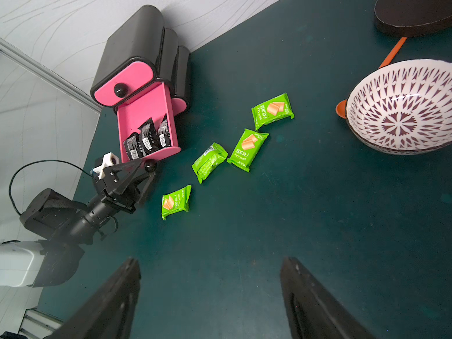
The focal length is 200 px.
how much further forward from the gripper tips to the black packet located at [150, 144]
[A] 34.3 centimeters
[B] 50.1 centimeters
[A] 34.3 centimeters
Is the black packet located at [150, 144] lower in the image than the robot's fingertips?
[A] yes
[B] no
[B] no
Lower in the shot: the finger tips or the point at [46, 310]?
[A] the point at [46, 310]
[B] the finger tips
[A] the point at [46, 310]
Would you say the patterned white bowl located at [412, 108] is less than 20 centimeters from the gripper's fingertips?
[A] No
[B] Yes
[A] No
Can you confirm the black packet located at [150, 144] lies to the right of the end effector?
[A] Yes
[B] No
[B] No
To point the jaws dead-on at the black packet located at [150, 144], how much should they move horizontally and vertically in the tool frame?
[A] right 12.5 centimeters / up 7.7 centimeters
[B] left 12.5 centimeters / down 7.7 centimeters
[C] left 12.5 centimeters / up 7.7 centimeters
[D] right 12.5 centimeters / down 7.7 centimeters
[B] left 12.5 centimeters / down 7.7 centimeters
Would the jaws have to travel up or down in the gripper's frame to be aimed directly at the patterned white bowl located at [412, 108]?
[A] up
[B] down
[A] up
